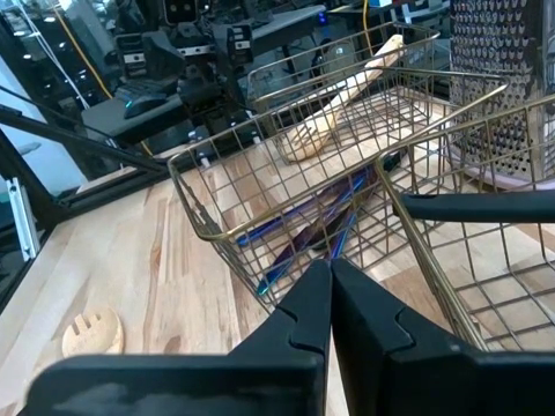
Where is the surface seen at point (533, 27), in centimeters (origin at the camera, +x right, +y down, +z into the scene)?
(20.0, -14.1, 27.8)

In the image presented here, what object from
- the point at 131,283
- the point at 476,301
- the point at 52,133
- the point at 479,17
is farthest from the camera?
the point at 52,133

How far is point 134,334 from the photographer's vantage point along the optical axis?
38.7cm

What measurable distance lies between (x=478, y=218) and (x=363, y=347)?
177mm

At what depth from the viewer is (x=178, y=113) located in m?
1.058

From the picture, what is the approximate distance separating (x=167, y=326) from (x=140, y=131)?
0.780m

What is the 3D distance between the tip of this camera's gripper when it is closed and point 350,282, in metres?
0.023

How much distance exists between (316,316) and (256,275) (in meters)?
0.307

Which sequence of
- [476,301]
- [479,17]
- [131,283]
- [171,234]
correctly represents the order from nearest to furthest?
[476,301] < [479,17] < [131,283] < [171,234]

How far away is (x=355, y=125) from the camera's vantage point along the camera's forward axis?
642 millimetres

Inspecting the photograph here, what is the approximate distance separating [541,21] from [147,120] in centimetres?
94.7

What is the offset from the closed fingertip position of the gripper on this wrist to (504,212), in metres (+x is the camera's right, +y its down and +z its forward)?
(0.112, -0.017, 0.095)

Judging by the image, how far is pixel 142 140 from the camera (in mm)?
1052

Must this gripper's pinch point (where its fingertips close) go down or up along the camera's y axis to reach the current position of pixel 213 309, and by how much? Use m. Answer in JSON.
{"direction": "down", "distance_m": 0.083}

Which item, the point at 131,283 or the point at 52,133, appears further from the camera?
the point at 52,133

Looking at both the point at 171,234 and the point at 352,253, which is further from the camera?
the point at 171,234

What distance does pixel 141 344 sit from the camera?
14.61 inches

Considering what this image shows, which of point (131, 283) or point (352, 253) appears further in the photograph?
point (131, 283)

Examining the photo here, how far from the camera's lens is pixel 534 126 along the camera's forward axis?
0.306 m

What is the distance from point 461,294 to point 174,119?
943 mm

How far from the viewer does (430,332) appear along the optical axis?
2.42 inches

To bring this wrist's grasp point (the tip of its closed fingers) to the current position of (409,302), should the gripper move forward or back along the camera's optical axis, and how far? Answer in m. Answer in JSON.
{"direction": "forward", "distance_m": 0.189}

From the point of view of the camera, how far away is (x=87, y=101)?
3528 millimetres

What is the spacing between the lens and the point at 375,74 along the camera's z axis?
65.0 centimetres

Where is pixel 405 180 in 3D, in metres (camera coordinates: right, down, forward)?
(0.157, -0.033, 0.450)

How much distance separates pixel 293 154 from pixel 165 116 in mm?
574

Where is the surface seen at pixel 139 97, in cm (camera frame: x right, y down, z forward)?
(-40.3, -32.4, 111.4)
